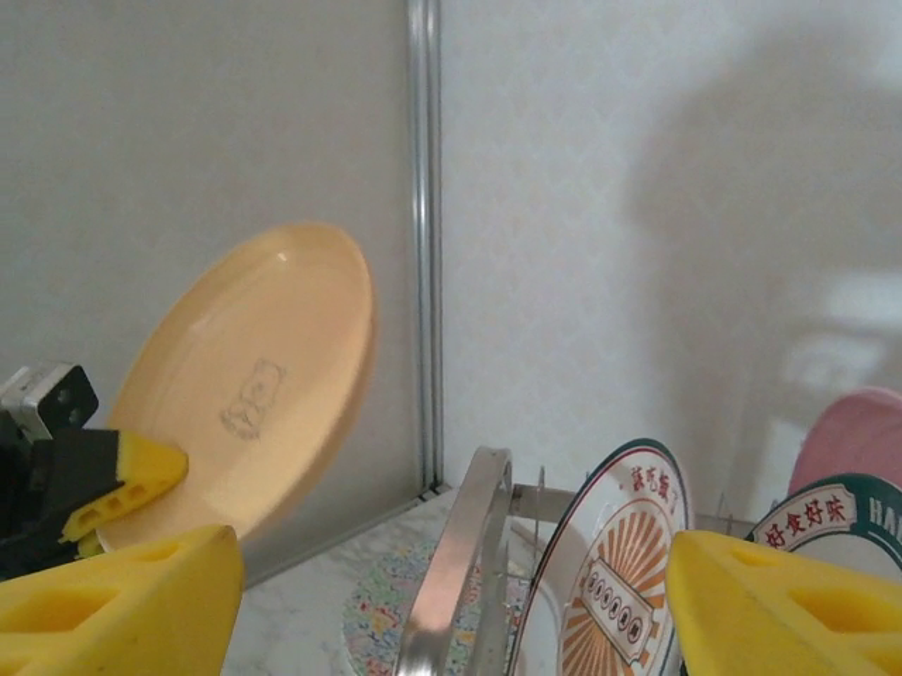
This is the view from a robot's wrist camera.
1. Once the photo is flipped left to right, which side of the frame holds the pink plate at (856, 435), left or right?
left
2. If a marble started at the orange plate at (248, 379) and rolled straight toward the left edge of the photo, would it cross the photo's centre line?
no
